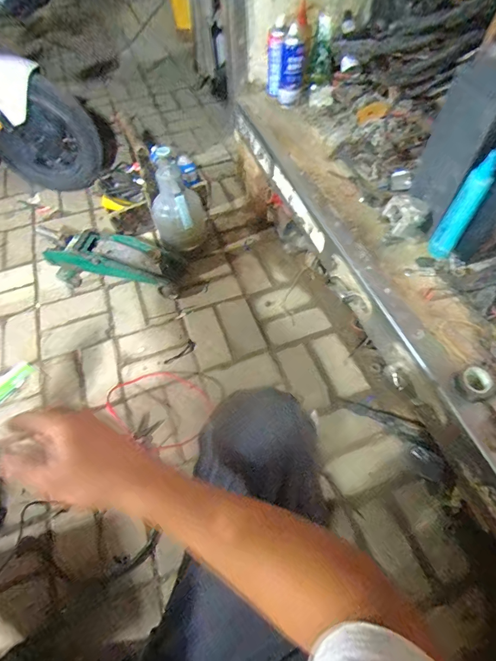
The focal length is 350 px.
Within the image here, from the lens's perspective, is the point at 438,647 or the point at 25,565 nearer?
the point at 438,647

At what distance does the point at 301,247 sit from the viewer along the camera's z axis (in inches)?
41.93

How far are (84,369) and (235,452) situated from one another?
71.9cm

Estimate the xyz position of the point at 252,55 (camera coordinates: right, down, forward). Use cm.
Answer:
(1.3, -78.6, 100.6)

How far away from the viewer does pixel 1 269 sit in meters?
1.174

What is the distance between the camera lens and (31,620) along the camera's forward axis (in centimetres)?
67.0

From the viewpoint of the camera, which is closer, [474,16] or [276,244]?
[474,16]

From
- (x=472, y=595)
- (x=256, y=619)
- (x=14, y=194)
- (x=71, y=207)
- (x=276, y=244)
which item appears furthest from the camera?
(x=14, y=194)

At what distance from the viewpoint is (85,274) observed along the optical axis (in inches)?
43.29

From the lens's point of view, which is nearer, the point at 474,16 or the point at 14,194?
the point at 474,16

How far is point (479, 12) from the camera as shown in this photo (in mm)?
712

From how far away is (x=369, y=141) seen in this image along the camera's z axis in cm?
88.7

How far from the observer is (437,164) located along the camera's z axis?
0.650 meters

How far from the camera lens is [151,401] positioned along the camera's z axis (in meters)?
0.879

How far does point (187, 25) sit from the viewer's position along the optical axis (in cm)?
132.8

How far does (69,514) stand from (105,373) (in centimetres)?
33.7

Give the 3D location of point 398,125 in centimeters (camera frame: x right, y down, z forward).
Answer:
(37.3, -50.9, 87.3)

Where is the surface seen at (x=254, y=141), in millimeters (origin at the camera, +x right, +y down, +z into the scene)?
(20, -554, 1034)

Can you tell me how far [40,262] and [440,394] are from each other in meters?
1.135

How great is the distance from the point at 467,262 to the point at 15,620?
1099 millimetres

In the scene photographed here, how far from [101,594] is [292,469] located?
0.580 metres

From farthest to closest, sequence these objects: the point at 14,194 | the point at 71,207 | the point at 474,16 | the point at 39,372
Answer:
the point at 14,194, the point at 71,207, the point at 39,372, the point at 474,16

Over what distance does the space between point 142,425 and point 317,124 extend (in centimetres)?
91.9
